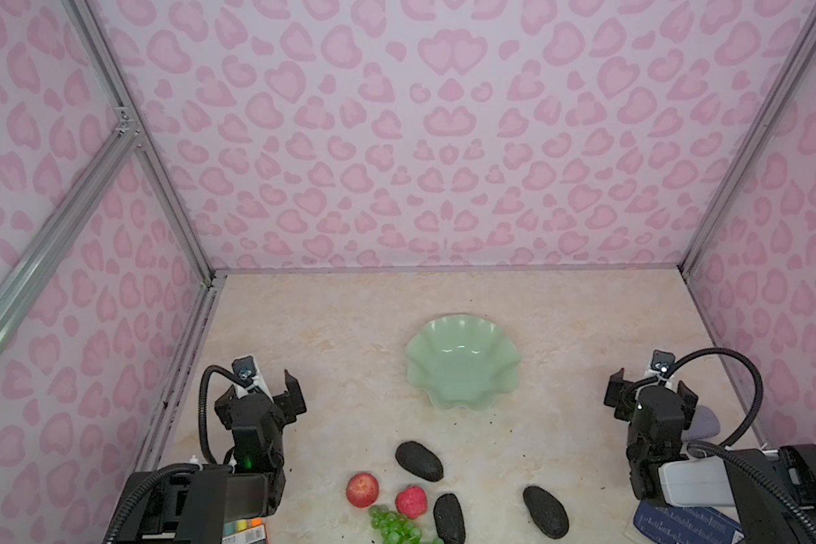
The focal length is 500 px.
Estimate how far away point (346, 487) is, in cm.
86.6
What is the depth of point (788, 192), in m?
0.942
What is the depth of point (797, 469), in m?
0.527
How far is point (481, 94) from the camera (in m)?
0.946
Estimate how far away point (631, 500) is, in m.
0.872
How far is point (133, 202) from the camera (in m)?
0.987
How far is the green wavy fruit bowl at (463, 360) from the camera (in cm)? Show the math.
Edge pixels: (406, 360), (520, 360)
Real size ≈ 22.9 cm
Size in the image = 520 - 406 = 114 px
Distance from the camera = focal length · real size / size in the image = 500 · 22.9 / 114 = 100.4 cm
